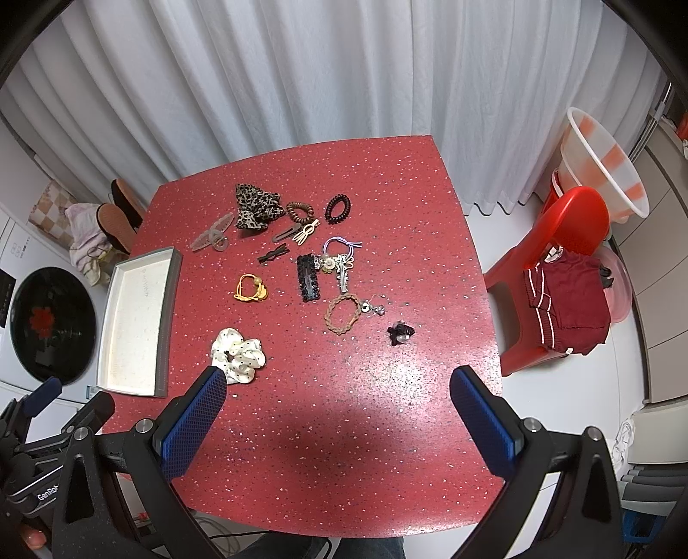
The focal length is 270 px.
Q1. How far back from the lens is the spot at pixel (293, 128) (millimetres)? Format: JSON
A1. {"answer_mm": 707}

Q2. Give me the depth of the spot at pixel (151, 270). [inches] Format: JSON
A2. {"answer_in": 18.6}

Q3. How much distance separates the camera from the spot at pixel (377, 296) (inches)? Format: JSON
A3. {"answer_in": 15.1}

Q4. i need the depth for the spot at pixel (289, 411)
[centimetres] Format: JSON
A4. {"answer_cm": 33.7}

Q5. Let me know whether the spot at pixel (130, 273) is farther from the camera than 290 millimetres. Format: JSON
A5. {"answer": true}

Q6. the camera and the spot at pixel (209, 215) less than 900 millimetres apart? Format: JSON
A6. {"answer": true}

